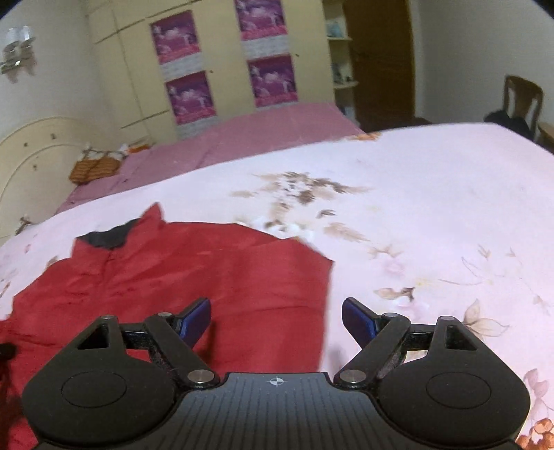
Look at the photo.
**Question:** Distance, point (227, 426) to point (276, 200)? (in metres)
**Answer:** Looks like 0.345 metres.

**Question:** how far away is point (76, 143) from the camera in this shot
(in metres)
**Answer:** Its depth is about 1.321 metres.

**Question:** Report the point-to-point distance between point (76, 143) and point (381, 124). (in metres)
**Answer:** 2.912 metres or so.

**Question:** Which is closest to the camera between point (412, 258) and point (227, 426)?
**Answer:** That would be point (227, 426).

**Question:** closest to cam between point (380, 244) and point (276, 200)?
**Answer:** It looks like point (380, 244) is nearer.

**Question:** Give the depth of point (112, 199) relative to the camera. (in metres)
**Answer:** The camera is 0.509 metres from point (112, 199).

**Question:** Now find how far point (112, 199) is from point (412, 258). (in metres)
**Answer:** Estimated: 0.601 metres.

